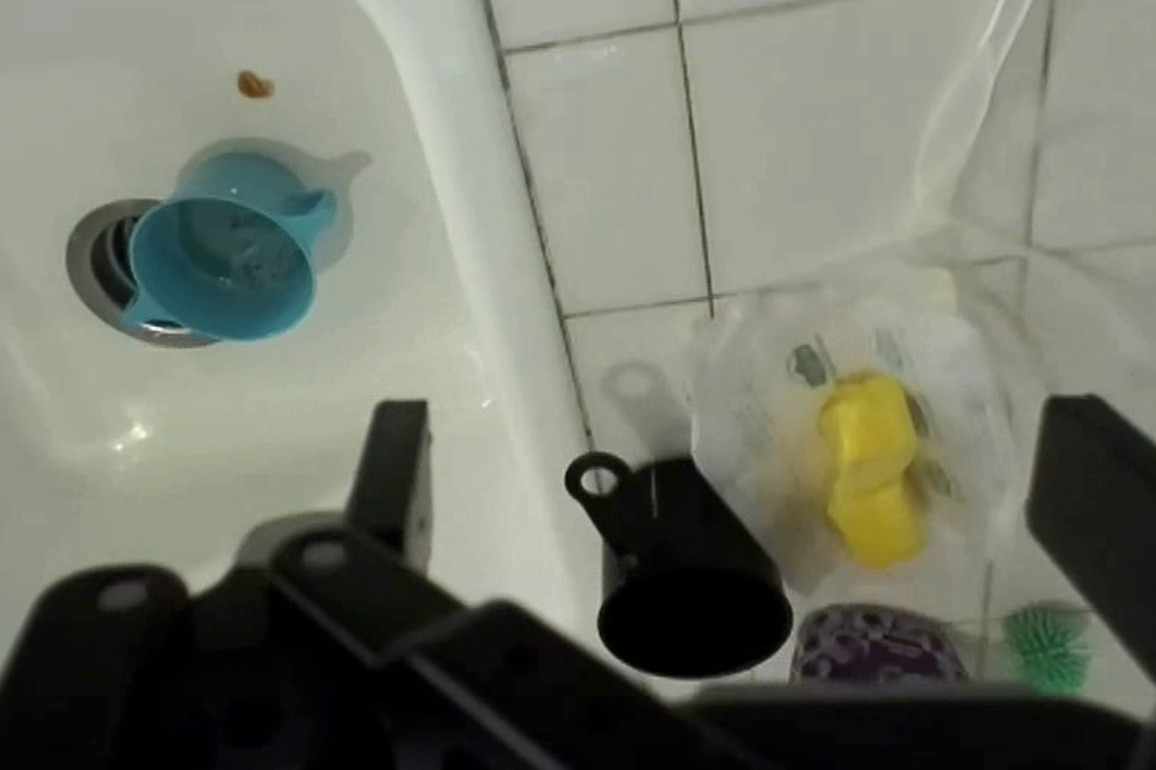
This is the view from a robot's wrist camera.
In the real scene, the blue cup @ (x=228, y=257) and the worktop @ (x=839, y=119) are separated by 356 mm, point to point.
A gripper closing on the blue cup needs an opening of about 92 mm.
In the comparison between the worktop and the blue cup, the closer to the camera is the worktop.
